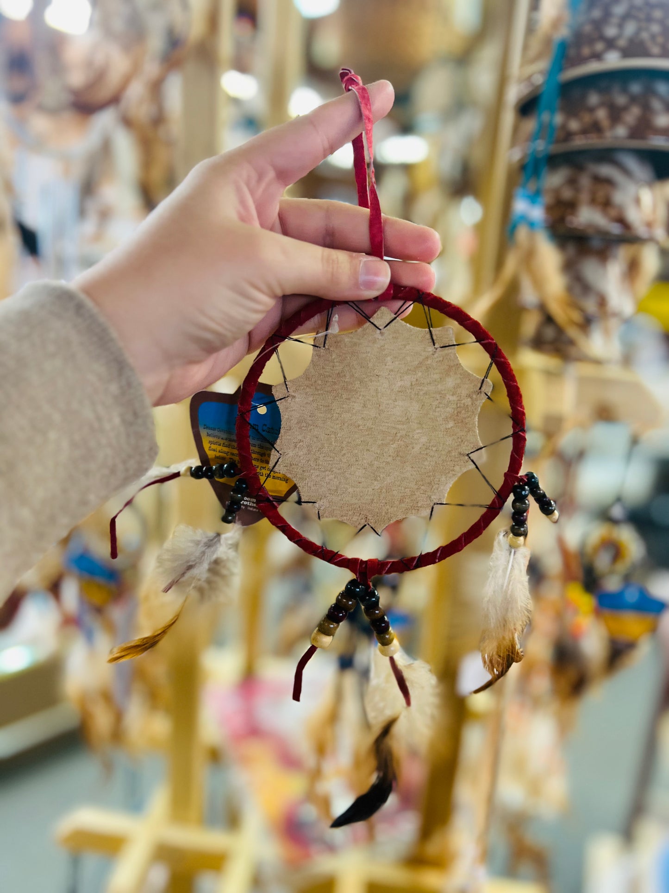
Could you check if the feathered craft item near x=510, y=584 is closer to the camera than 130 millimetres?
no
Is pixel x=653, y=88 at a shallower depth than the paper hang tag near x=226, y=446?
no
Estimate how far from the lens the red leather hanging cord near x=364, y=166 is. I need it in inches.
11.3 inches.
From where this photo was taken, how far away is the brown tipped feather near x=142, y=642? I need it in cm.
That's 29.4 centimetres.
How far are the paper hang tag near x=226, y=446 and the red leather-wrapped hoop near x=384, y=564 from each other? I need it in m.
roughly 0.082 metres
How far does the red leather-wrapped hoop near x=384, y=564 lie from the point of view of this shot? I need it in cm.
Depth: 28.5 centimetres.
